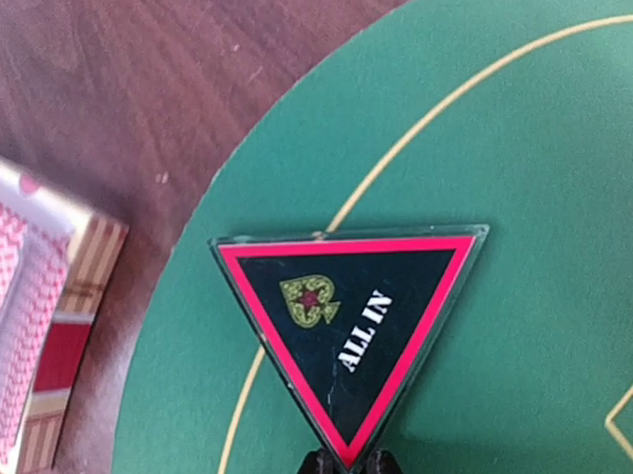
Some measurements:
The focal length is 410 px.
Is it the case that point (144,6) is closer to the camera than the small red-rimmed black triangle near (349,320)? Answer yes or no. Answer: no
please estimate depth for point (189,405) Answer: 102 mm
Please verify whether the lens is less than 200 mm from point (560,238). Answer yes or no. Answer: yes
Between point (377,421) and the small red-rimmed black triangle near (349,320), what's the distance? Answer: 25 mm
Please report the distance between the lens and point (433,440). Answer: 91 mm
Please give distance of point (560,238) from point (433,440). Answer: 63 mm
